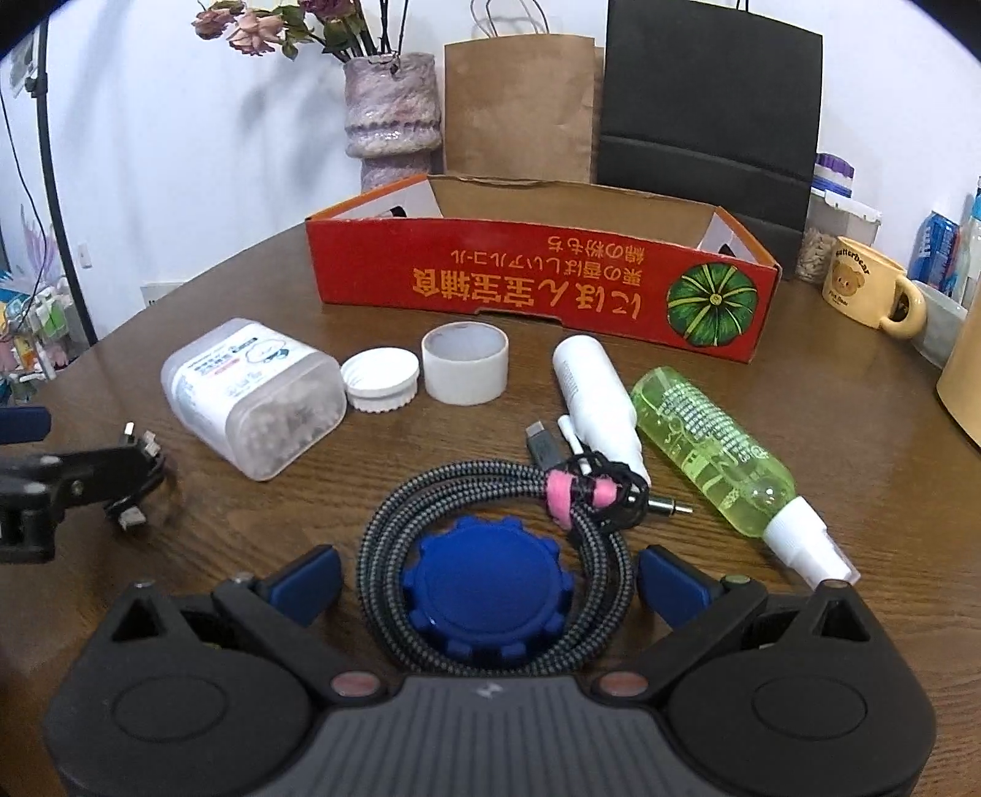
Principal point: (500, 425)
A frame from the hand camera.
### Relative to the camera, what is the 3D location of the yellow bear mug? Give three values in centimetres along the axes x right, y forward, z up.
[39.6, 33.8, 16.9]

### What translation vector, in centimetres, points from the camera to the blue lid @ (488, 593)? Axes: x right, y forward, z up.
[-0.1, 13.1, -4.5]

